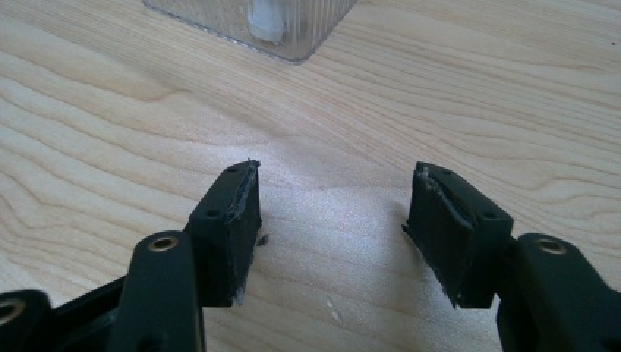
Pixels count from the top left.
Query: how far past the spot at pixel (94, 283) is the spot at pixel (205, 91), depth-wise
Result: Close to 0.039m.
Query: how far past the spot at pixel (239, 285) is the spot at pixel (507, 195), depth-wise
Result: Close to 0.041m.
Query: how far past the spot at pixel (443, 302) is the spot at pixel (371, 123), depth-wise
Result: Close to 0.033m.
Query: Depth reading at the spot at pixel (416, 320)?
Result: Approximately 0.094m.
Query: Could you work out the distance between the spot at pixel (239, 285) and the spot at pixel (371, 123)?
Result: Roughly 0.084m.
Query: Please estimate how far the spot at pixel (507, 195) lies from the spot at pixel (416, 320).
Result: I get 0.057m.
